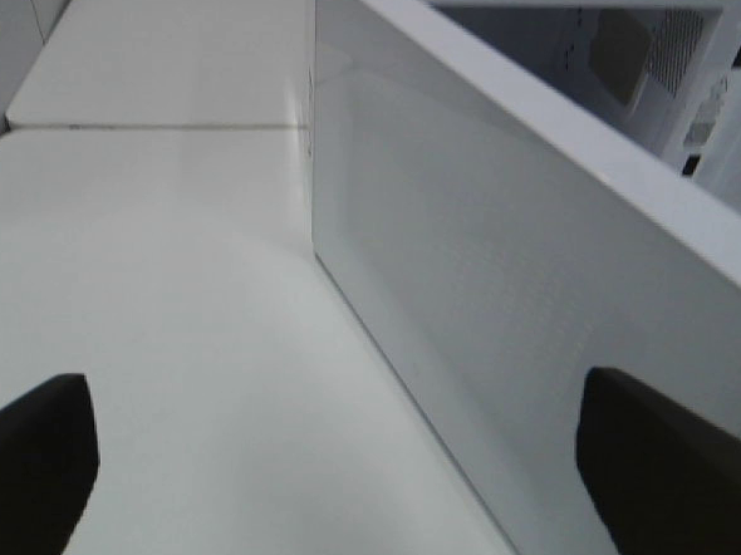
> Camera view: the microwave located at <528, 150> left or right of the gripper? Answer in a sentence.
Measured against the claw, the microwave located at <528, 150> lies right.
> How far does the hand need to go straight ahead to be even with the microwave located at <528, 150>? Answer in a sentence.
For the fingertips to be even with the microwave located at <528, 150>, the arm must advance 16.5 cm.
